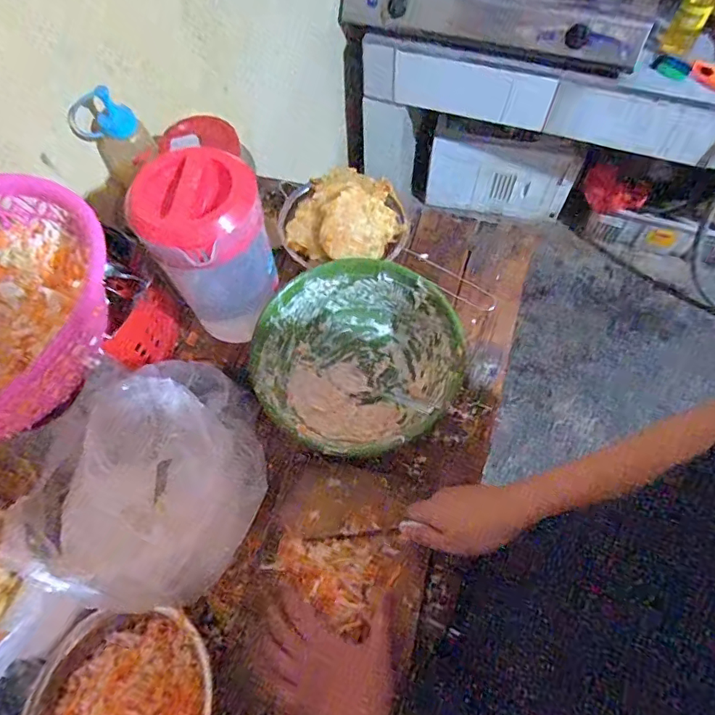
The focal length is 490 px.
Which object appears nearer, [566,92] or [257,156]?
[566,92]

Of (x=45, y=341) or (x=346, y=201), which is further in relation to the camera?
(x=346, y=201)

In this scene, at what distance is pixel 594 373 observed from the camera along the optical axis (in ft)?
5.001

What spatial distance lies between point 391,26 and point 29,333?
127.6cm

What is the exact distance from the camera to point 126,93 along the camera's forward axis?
27.90 inches

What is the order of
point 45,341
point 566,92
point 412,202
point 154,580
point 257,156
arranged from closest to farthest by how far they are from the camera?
1. point 45,341
2. point 154,580
3. point 566,92
4. point 257,156
5. point 412,202

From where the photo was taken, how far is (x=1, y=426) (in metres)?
0.383

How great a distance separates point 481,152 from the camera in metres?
1.533

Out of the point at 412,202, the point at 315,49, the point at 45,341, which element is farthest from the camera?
the point at 412,202

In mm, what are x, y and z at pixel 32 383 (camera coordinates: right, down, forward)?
(-266, 22, 403)

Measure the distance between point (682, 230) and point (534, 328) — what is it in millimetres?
565

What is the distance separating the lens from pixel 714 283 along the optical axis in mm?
1606

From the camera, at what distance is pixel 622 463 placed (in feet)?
4.807

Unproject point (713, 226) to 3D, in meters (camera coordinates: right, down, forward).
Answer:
(1.101, -0.404, 1.520)

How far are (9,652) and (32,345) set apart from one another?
270 millimetres

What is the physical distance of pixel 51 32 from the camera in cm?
59.1

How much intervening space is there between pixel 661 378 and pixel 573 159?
2.454ft

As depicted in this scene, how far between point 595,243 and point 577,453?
766 millimetres

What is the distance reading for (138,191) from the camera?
48.6cm

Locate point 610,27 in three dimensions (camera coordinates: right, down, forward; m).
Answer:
(0.575, -0.750, 1.121)

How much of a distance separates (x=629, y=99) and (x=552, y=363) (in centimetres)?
71.9

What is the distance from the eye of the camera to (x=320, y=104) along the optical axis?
1.467 m

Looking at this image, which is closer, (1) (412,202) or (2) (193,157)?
(2) (193,157)
